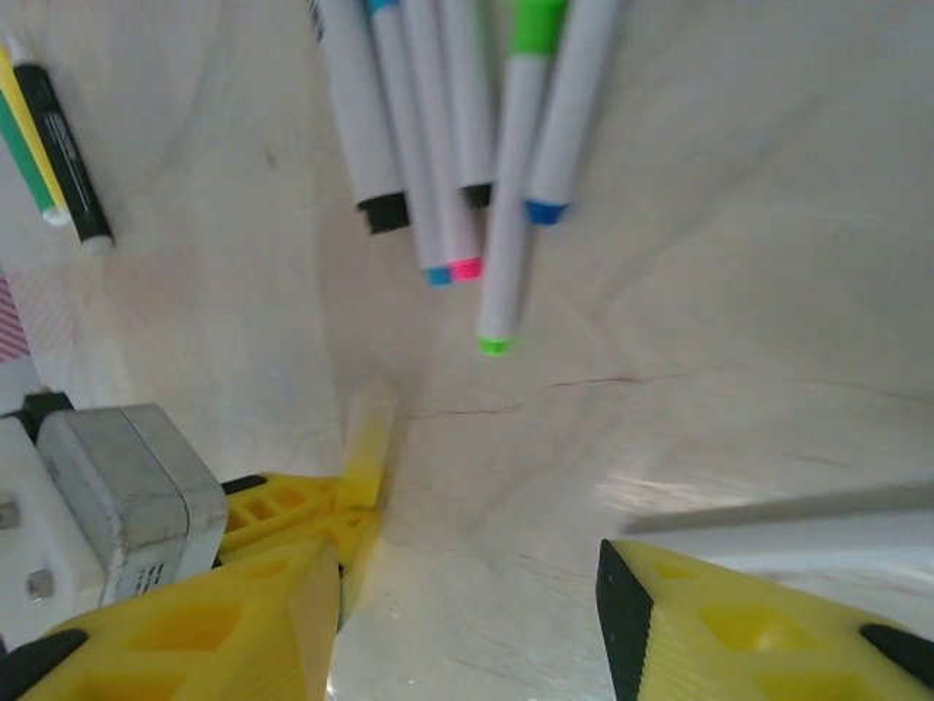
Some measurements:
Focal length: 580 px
The white marker at pixel 591,32 right of the gripper?
=> Yes.
How far ahead, along the approach direction, is the yellow highlighter at pixel 56,215 from the gripper fingers? Give it in centimetres.
=> Estimated 28.8 centimeters.
Please tell me how far I should go up or down in the gripper's own frame to center on the white marker at pixel 591,32. Give it in centimetres.
=> Moving 8.0 centimeters up aligns it.
do i go right to grab the yellow highlighter at pixel 56,215?
=> No.
Can you tell how far the white marker at pixel 591,32 is from the camera? Give it in centimetres.
=> It's roughly 11.4 centimeters from the lens.
